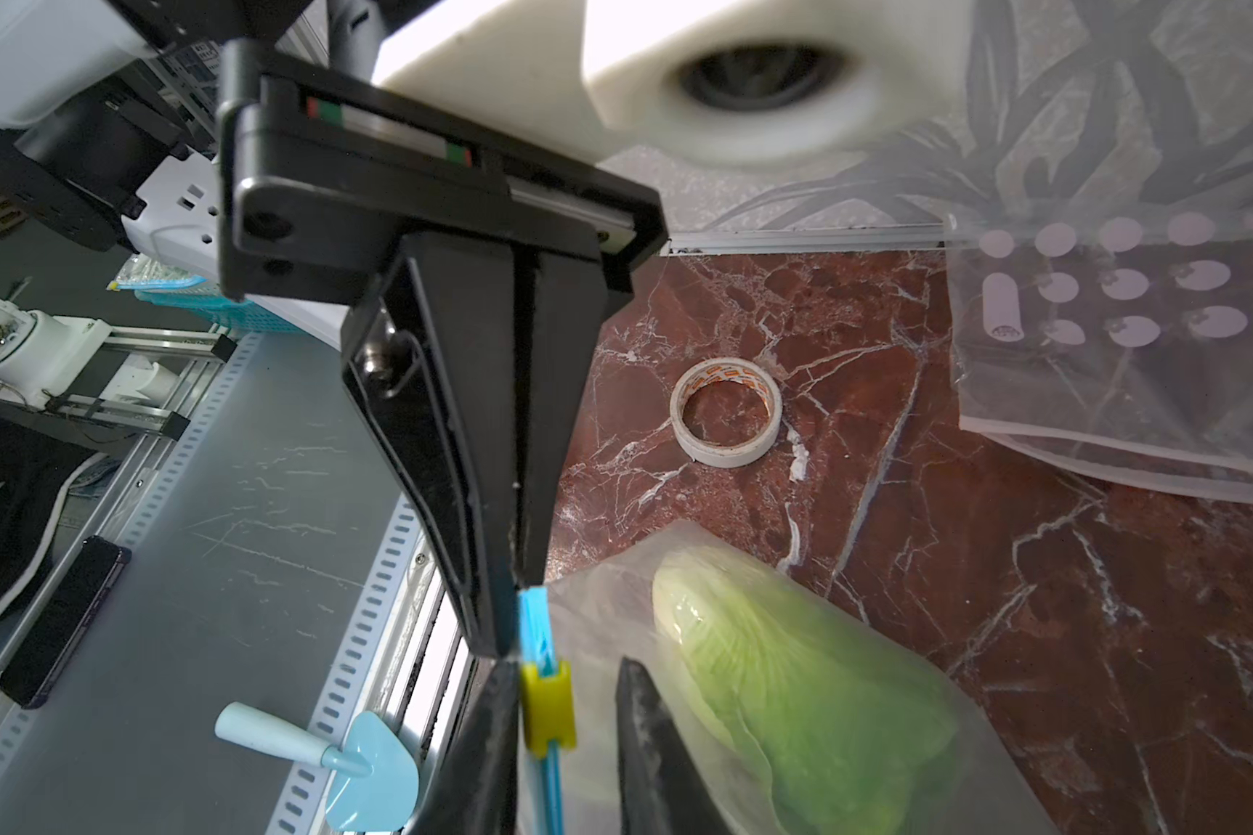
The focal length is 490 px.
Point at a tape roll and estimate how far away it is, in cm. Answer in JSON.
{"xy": [722, 367], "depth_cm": 45.4}
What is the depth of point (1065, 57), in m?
0.39
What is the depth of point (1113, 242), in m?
0.39
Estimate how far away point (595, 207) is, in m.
0.12
